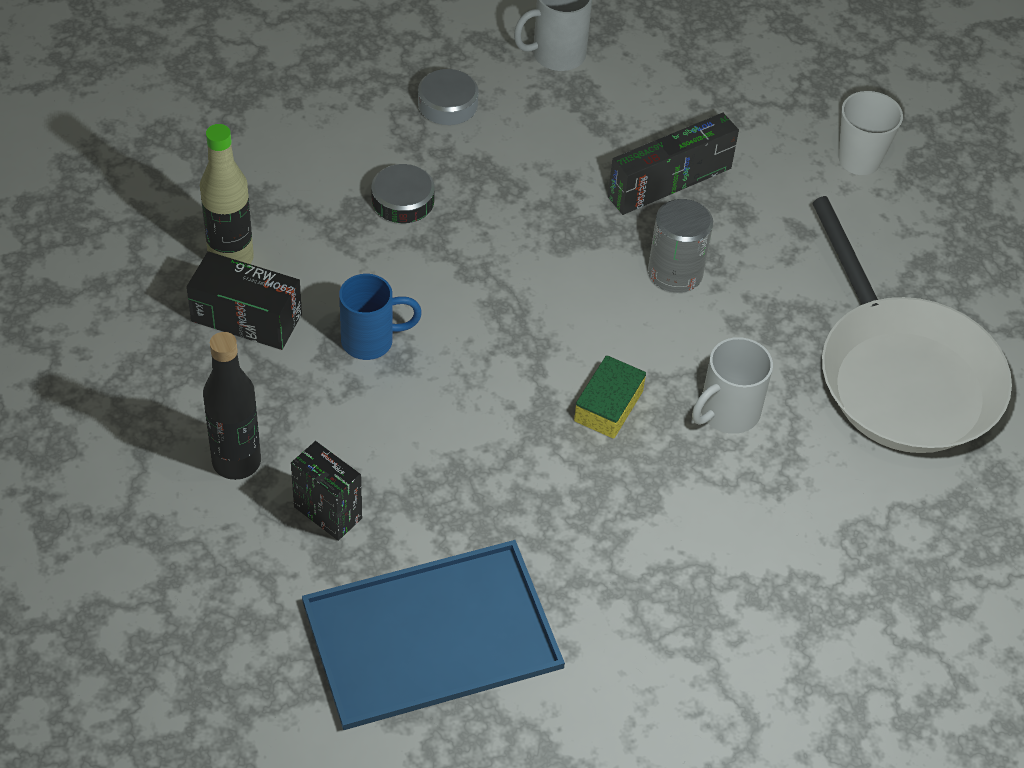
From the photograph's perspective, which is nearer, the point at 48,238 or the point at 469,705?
the point at 469,705

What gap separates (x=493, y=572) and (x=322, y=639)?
0.218 meters

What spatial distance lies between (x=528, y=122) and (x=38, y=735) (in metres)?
1.113

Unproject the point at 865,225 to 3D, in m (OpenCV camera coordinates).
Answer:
(0.484, -0.217, 2.661)

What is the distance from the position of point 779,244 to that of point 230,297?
745 mm

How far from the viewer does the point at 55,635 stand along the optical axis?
221.8 centimetres

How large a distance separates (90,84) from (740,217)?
935 mm

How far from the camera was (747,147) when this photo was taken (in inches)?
107.87

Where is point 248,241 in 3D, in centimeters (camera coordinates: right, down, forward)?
(-34.3, -18.6, 253.1)

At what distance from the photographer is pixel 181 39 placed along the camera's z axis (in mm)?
2817

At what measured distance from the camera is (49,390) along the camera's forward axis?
2.427 m

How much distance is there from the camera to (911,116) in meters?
2.793

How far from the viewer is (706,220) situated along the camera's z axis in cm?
250.3

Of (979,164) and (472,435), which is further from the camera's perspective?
(979,164)

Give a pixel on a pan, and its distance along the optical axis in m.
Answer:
(910,364), 2.512 m

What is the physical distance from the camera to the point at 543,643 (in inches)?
88.14

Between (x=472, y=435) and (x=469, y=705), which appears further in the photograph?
(x=472, y=435)

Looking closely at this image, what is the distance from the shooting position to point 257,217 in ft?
8.585
